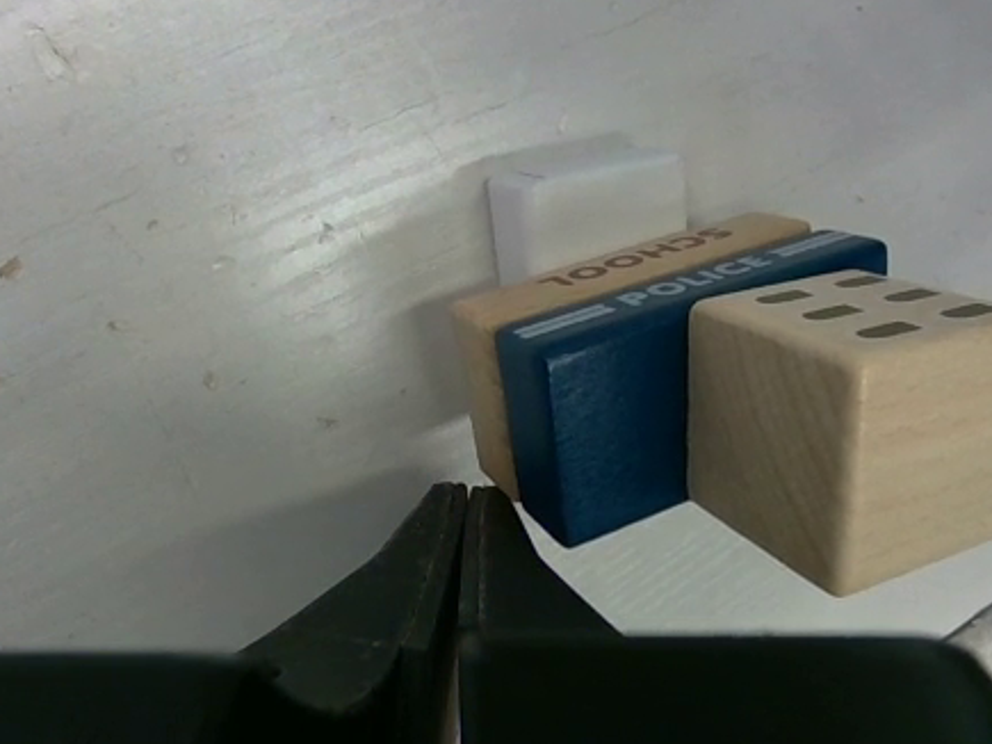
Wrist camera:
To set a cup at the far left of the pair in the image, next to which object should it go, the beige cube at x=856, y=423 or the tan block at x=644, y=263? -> the tan block
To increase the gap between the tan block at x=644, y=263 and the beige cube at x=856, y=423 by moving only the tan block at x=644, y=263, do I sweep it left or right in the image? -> left
